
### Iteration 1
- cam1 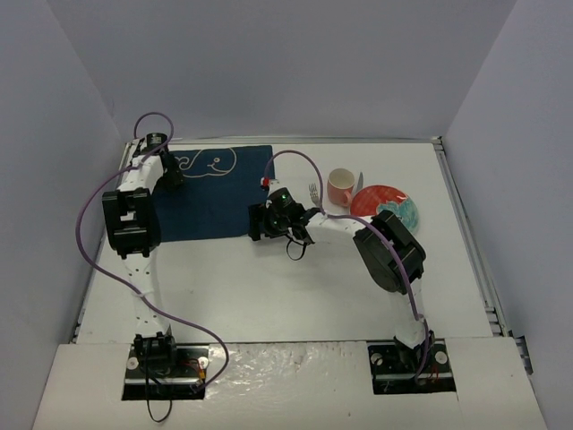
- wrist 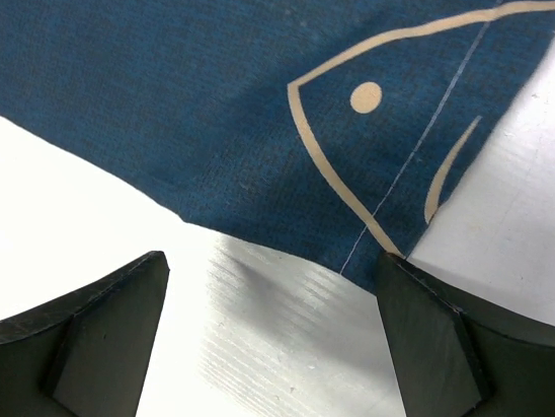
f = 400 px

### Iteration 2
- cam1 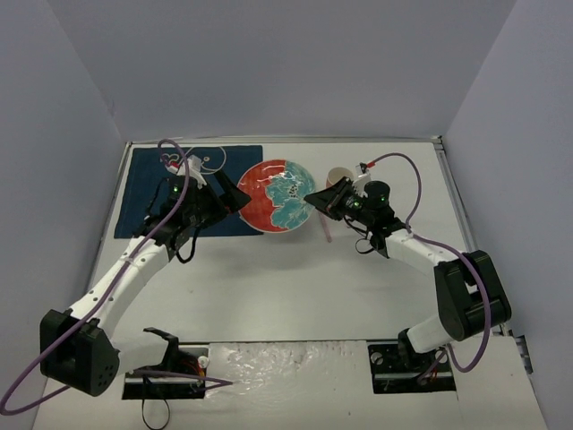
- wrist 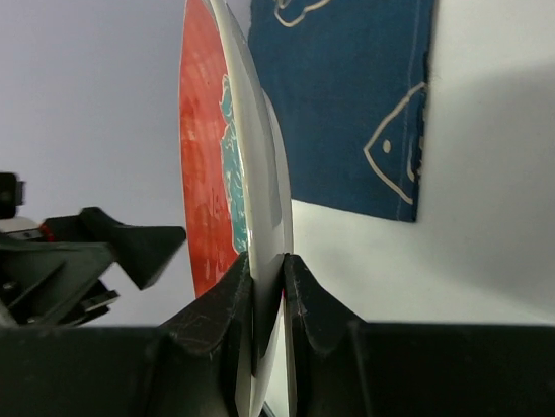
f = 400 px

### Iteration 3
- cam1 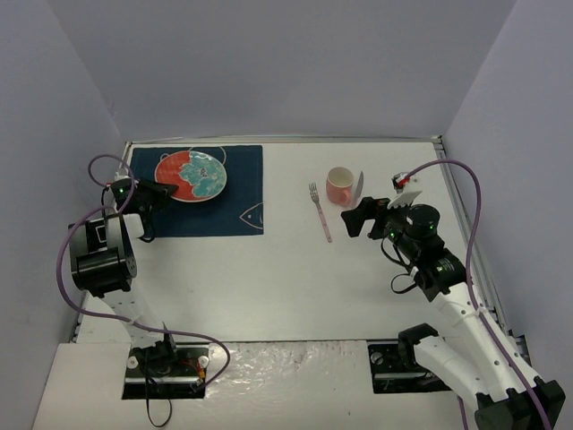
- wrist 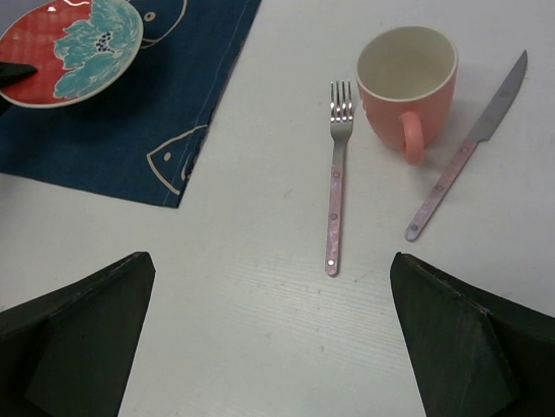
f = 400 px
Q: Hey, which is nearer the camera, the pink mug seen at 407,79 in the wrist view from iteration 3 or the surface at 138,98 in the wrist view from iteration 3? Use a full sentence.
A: Between the surface at 138,98 in the wrist view from iteration 3 and the pink mug seen at 407,79 in the wrist view from iteration 3, the nearer to the camera turns out to be the pink mug seen at 407,79 in the wrist view from iteration 3.
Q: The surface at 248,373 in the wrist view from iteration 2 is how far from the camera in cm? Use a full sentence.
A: Along the camera's viewing axis, the surface at 248,373 in the wrist view from iteration 2 is 10.7 cm out.
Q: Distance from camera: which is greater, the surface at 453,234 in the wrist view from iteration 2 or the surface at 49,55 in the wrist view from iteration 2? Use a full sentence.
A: Between the surface at 453,234 in the wrist view from iteration 2 and the surface at 49,55 in the wrist view from iteration 2, the more distant from the lens is the surface at 49,55 in the wrist view from iteration 2.
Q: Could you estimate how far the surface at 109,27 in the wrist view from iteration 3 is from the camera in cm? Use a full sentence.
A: The estimated depth of the surface at 109,27 in the wrist view from iteration 3 from the camera is 57.0 cm.
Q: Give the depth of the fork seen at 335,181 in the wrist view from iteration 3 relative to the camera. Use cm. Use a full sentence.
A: The fork seen at 335,181 in the wrist view from iteration 3 is at a depth of 41.3 cm.
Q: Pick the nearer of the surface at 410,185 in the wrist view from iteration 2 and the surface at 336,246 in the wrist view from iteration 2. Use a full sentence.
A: Of the surface at 410,185 in the wrist view from iteration 2 and the surface at 336,246 in the wrist view from iteration 2, the camera is closer to the surface at 410,185 in the wrist view from iteration 2.
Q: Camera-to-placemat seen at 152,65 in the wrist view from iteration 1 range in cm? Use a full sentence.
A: In camera coordinates, the placemat seen at 152,65 in the wrist view from iteration 1 has a depth of 17.6 cm.
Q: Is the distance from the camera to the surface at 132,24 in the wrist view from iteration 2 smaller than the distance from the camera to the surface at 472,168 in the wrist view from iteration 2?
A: no
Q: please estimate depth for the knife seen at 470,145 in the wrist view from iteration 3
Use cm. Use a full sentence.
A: The camera is separated from the knife seen at 470,145 in the wrist view from iteration 3 by 38.5 cm.
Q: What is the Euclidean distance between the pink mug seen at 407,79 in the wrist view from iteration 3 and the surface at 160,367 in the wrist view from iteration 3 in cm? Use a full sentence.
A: The estimated distance from the surface at 160,367 in the wrist view from iteration 3 to the pink mug seen at 407,79 in the wrist view from iteration 3 is 36.8 cm.
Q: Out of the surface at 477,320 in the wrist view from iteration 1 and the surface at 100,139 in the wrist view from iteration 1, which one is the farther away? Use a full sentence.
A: Out of the surface at 477,320 in the wrist view from iteration 1 and the surface at 100,139 in the wrist view from iteration 1, the one further from the camera is the surface at 100,139 in the wrist view from iteration 1.
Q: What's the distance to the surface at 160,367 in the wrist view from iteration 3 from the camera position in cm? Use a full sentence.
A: The surface at 160,367 in the wrist view from iteration 3 has a depth from the camera of 39.9 cm.
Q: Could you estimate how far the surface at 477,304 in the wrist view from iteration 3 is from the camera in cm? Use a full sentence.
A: The surface at 477,304 in the wrist view from iteration 3 appears at a camera distance of 9.1 cm.
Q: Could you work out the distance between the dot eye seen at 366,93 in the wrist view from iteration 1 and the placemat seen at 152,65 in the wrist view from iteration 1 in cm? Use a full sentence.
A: The real-world distance between the dot eye seen at 366,93 in the wrist view from iteration 1 and the placemat seen at 152,65 in the wrist view from iteration 1 is approximately 9.6 cm.
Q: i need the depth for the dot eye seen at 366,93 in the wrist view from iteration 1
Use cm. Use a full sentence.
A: The scene depth at the dot eye seen at 366,93 in the wrist view from iteration 1 is 14.8 cm.
